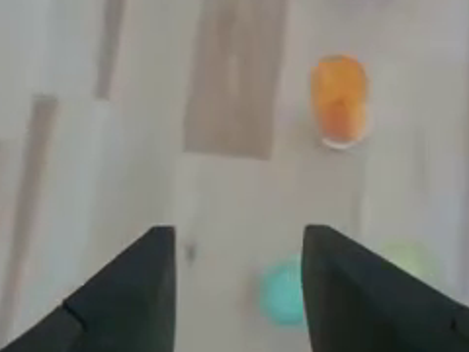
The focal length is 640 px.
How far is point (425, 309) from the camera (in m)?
0.074
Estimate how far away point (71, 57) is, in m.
0.353
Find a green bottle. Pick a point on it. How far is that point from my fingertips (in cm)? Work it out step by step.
Where the fingertips would meet: pixel (243, 249), depth ≈ 10.9 cm
Green bottle: pixel (282, 296), depth ≈ 23.4 cm
Ahead = object depth - fingertip depth = 23.4 - 10.9 = 12.5 cm
Right of the fingertips ≈ 2.7 cm
Down from the fingertips ≈ 3.9 cm
Straight-line distance = sqrt(ahead^2 + right^2 + down^2) = sqrt(12.5^2 + 2.7^2 + 3.9^2) = 13.4 cm
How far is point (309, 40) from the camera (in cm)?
31.9
